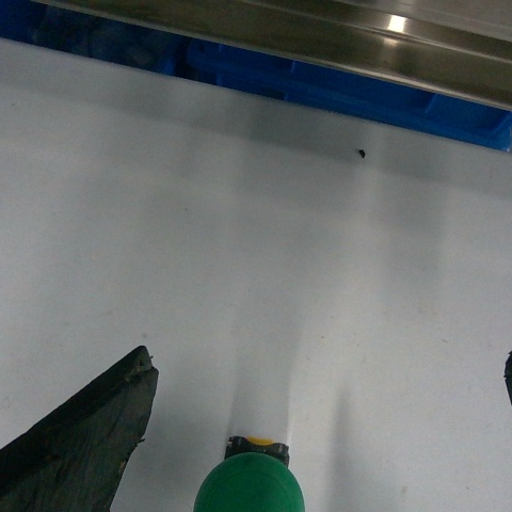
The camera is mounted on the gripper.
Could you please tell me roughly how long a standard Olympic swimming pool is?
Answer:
About 50 metres.
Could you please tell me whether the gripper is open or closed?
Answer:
It looks open.
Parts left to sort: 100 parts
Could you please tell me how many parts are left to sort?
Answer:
100 parts.
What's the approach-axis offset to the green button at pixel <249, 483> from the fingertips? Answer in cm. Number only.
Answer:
1.1
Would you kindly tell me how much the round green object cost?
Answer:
Sorry, the photo can't show that.
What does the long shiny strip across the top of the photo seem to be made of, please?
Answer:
It seems to be made of metal.
